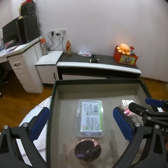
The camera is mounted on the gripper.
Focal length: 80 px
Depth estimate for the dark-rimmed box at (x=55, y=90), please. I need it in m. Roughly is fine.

0.20 metres

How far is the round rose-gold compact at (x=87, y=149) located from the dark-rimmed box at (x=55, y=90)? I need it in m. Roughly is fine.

0.16 metres

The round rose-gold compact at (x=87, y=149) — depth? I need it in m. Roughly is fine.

0.10 metres

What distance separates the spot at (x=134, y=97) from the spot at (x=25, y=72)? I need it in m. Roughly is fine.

1.07 metres

